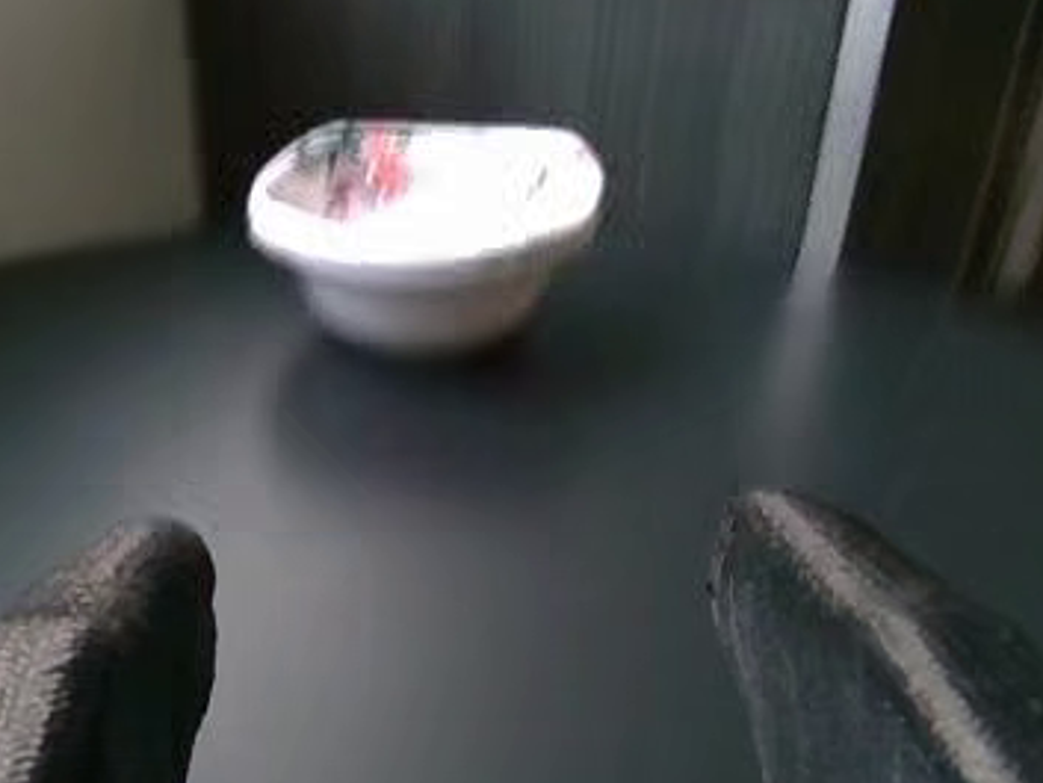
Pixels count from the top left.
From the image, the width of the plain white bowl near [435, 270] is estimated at 13.5 cm.
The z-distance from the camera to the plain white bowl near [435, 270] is 44.8 cm.
